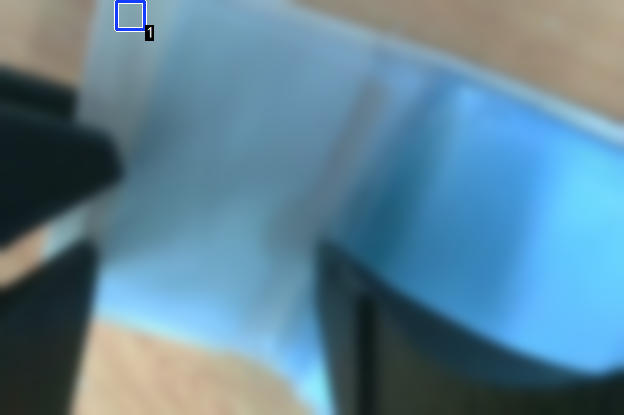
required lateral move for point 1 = left
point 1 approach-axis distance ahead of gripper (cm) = 2
